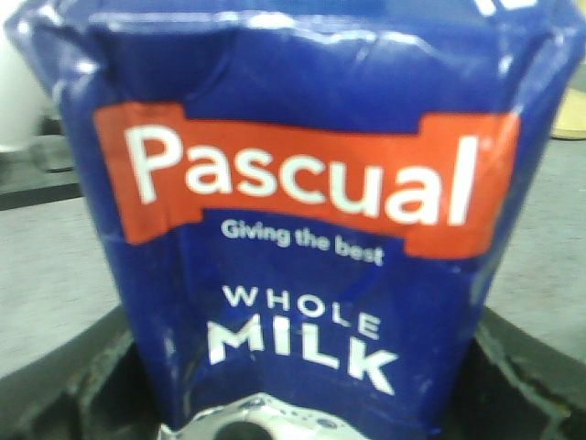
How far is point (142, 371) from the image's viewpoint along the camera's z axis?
0.081 metres

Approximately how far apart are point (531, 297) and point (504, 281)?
1.8 cm

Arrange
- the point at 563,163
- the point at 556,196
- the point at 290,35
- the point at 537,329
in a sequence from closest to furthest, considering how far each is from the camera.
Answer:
1. the point at 290,35
2. the point at 537,329
3. the point at 556,196
4. the point at 563,163

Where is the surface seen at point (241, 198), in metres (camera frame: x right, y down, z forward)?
(-0.007, 0.000, 0.059)

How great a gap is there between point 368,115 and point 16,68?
318mm

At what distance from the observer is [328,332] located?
7.1 cm

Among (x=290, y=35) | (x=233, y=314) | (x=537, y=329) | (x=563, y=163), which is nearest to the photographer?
(x=290, y=35)

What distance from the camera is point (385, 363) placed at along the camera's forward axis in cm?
7.2

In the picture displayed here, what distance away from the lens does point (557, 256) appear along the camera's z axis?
1.029 ft

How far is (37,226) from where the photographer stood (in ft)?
1.126

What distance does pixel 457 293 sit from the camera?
63 millimetres

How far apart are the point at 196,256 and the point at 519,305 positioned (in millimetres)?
266

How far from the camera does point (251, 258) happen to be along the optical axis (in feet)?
0.211

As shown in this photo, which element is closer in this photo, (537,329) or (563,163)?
(537,329)

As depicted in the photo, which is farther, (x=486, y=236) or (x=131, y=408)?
(x=131, y=408)

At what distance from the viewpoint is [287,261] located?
64 millimetres

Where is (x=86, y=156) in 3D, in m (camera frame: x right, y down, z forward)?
(-0.026, -0.005, 0.056)

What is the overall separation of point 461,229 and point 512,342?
0.098 ft

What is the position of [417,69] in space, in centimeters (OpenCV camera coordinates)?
(1.3, -1.4, 4.8)

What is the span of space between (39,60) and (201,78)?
0.019 meters

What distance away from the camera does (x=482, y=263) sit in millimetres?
61
